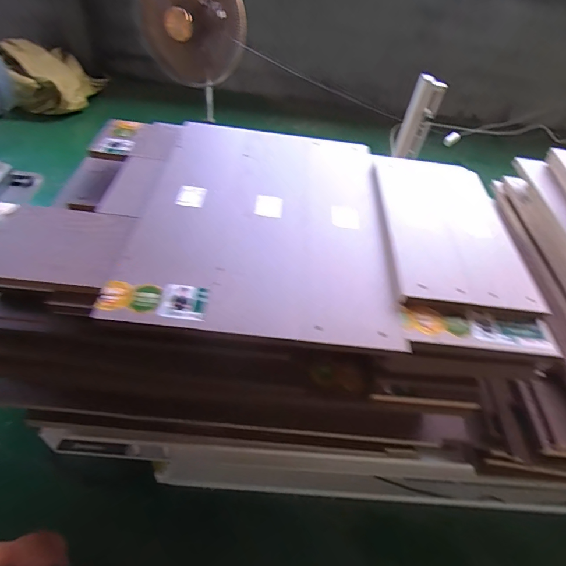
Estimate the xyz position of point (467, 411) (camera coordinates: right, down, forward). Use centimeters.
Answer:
(33.9, 23.6, 71.6)

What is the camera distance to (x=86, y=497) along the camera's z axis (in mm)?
1393

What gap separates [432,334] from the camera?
59.0 centimetres

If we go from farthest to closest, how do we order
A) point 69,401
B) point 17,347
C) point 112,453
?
point 112,453 > point 69,401 > point 17,347

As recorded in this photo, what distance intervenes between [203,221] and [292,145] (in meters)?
0.347

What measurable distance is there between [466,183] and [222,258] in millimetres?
583

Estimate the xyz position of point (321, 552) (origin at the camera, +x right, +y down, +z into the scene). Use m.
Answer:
(0.146, 1.012, 1.492)

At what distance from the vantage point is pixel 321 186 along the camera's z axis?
0.810 metres

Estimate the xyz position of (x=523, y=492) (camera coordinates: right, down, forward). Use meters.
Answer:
(0.764, 0.664, 1.242)

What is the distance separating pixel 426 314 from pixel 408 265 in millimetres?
98

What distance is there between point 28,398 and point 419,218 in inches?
32.64

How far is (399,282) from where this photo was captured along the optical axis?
24.97 inches

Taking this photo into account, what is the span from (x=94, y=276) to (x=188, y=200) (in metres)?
0.237

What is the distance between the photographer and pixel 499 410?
80.7cm

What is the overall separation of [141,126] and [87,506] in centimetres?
129.5

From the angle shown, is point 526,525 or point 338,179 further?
point 526,525

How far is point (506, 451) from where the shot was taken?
0.808 metres

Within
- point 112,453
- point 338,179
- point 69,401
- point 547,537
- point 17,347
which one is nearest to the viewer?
point 17,347

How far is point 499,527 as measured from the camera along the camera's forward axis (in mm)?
1385

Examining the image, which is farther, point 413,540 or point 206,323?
point 413,540

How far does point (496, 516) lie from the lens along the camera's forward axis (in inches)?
55.28

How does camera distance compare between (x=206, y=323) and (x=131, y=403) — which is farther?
(x=131, y=403)

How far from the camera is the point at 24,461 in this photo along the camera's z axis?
53.34 inches
